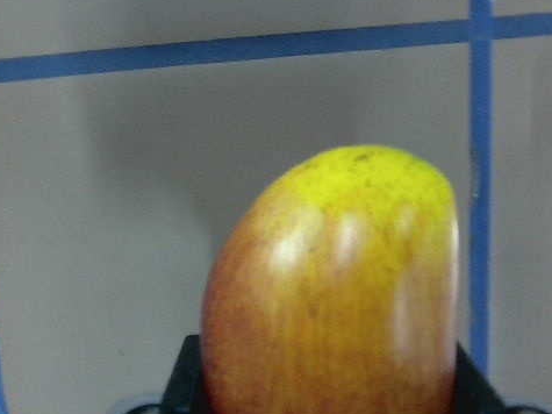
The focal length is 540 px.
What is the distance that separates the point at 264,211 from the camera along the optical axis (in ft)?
0.433

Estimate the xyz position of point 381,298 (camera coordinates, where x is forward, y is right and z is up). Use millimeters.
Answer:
(118, 23, -20)

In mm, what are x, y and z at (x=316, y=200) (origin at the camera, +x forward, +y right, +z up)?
(126, 9, 2)

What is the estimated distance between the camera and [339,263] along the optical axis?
0.386 ft

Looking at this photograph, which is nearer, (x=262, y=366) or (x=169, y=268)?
(x=262, y=366)

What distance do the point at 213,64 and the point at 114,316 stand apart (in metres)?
0.129

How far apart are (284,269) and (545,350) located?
22.6 centimetres

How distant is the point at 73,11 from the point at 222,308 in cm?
16.7

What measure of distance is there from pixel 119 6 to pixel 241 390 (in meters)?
0.178

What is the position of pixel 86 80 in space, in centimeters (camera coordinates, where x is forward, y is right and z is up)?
(23.8, -8.4, 5.6)

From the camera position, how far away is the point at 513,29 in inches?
9.71

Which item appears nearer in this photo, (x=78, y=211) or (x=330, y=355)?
(x=330, y=355)

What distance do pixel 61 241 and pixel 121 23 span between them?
0.103 metres

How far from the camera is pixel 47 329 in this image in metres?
0.263

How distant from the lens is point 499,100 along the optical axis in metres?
0.254

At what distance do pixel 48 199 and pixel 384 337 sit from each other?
0.185 meters

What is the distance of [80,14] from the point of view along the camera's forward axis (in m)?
0.231

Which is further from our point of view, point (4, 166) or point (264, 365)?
point (4, 166)

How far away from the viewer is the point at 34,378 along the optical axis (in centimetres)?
26.9

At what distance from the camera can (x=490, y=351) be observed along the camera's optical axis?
28.5 cm

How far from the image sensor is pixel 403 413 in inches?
4.73
